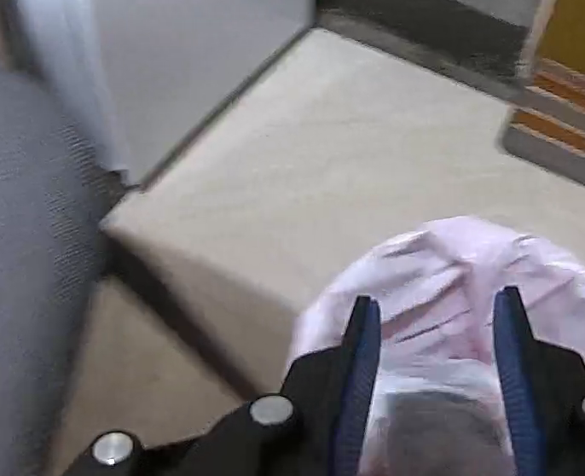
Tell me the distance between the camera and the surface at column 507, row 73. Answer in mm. 934 millimetres
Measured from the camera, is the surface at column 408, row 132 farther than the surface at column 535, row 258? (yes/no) Yes
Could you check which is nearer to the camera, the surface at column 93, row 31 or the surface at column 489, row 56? The surface at column 93, row 31
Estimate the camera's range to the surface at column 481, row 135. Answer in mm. 857 millimetres
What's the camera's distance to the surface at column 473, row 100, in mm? 910 millimetres
